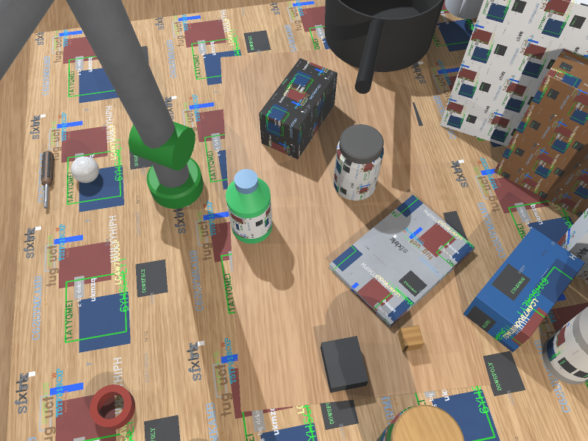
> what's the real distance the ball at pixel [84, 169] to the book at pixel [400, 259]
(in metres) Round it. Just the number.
0.48
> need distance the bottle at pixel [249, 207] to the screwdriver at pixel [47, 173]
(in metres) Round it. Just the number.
0.34
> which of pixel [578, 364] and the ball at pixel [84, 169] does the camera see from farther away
ball at pixel [84, 169]
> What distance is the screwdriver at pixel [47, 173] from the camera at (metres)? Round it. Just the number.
0.85
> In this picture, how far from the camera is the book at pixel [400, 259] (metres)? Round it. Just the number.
0.78
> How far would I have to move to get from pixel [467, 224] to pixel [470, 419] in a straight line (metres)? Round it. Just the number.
0.28
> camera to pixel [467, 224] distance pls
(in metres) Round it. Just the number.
0.82
